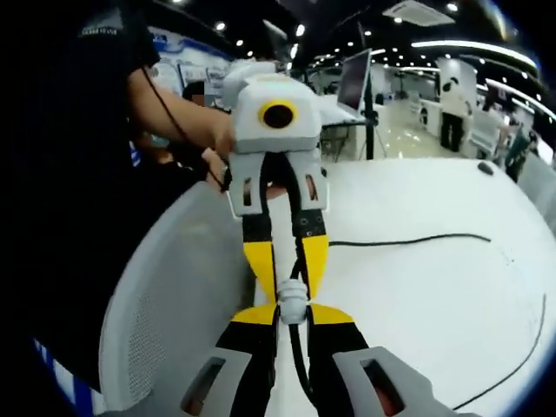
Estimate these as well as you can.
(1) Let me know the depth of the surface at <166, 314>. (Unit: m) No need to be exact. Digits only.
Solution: 0.18
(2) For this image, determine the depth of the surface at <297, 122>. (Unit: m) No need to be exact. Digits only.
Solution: 0.12
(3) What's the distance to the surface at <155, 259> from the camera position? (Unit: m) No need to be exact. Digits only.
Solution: 0.20
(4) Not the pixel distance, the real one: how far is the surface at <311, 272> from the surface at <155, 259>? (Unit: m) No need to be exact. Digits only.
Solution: 0.21
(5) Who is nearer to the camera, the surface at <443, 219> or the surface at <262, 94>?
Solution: surface at <262, 94>
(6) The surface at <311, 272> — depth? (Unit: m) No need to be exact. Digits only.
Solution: 0.15
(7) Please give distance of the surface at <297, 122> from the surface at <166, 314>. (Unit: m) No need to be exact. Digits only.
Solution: 0.26
